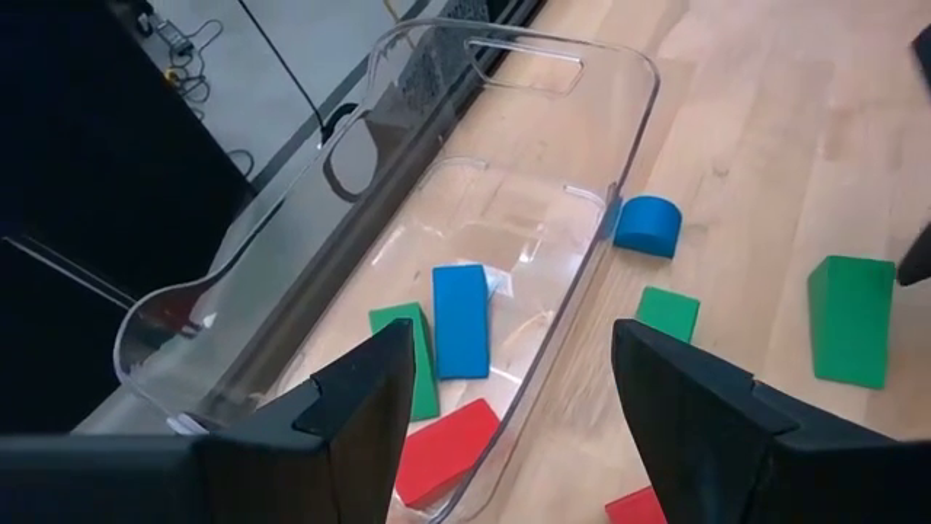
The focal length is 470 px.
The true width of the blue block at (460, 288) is 3.2 cm.
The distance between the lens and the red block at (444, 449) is 24.5 cm.
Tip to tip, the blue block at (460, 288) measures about 6.5 cm.
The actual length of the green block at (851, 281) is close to 6.5 cm.
